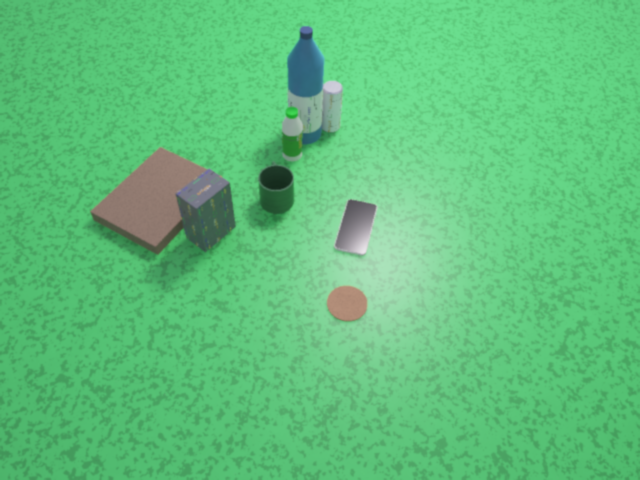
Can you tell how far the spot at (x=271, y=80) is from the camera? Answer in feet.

5.6 ft.

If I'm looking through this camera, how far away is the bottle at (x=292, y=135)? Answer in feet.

4.7 ft.

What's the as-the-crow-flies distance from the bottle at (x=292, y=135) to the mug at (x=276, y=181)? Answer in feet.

0.4 ft.

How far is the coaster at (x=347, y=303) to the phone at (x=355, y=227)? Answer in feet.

0.7 ft.

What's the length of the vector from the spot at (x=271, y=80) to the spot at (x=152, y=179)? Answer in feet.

1.6 ft.

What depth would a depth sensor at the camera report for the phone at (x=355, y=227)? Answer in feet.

4.5 ft.

